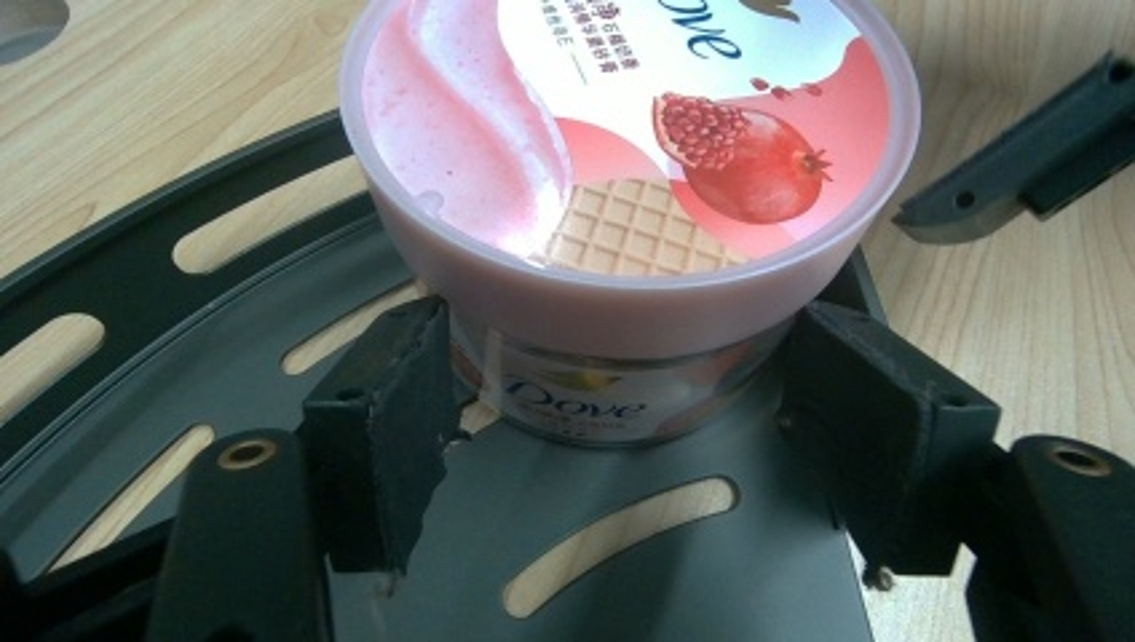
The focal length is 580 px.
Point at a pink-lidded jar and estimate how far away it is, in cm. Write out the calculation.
Location: (635, 156)
Edges: (384, 222), (871, 222)
Size in the image = 871 − 384 = 487 px
True size ≈ 7.3 cm
Distance = focal length × true size / size in the image = 580 × 7.3 / 487 = 8.7 cm
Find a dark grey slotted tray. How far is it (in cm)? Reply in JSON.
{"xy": [742, 576], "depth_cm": 12.4}
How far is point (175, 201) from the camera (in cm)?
12.8
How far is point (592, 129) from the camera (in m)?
0.090
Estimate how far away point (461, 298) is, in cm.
8.0
